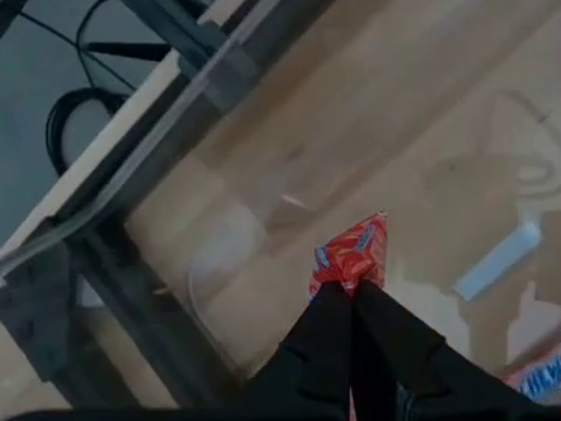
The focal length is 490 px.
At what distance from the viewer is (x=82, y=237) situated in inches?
9.14

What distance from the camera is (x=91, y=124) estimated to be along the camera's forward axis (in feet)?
4.290

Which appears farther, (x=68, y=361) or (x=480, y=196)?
(x=68, y=361)

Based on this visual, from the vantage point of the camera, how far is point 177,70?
210 mm

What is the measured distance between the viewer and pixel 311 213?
21.4cm

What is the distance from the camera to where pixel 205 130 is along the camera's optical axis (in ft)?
0.745

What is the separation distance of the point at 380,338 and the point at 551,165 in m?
0.141

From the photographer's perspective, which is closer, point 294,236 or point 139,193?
point 294,236

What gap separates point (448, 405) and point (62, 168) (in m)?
1.439

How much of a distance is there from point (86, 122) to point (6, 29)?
394 mm

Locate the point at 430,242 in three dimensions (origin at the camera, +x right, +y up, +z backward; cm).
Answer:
(6.1, -1.3, -19.7)

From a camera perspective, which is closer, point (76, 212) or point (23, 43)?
point (76, 212)

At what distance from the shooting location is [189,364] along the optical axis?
0.729 feet

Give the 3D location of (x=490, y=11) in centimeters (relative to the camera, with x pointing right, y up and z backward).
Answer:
(8.1, 7.6, -18.5)

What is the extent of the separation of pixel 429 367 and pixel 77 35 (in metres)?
1.454

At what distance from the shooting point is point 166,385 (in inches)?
8.72

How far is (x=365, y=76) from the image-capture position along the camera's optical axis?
0.664ft

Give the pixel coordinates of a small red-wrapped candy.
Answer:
(349, 252)
